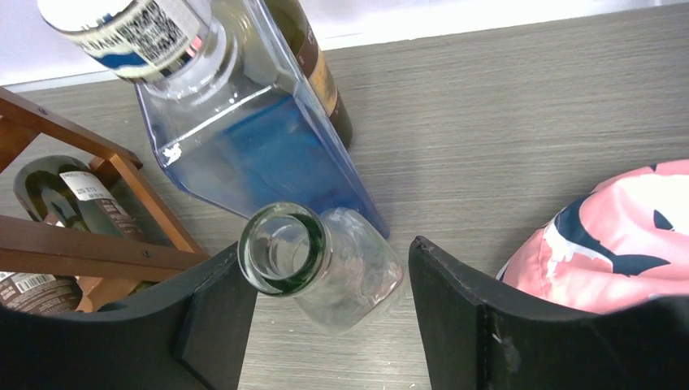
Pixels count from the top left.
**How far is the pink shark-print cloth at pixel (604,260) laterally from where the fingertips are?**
18.8 centimeters right

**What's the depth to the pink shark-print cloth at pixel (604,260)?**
24.4 centimeters

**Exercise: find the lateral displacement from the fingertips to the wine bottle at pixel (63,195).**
28.5 centimeters left

